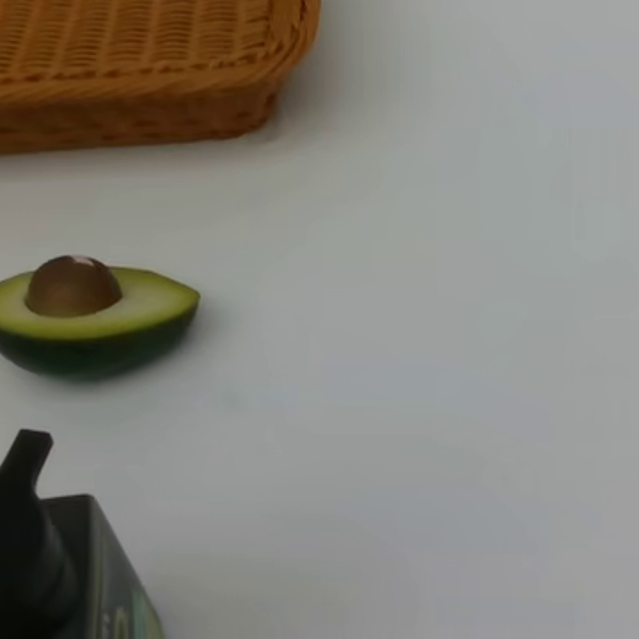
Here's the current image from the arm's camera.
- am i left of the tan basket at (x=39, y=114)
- no
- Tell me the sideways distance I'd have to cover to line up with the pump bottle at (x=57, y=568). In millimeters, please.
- For the pump bottle at (x=57, y=568): 72 mm left.
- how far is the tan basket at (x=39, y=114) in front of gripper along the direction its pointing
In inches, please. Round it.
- Roughly 16 in ahead of the tips.
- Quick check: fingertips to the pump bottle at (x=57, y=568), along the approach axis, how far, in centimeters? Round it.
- Roughly 12 cm ahead of the tips.
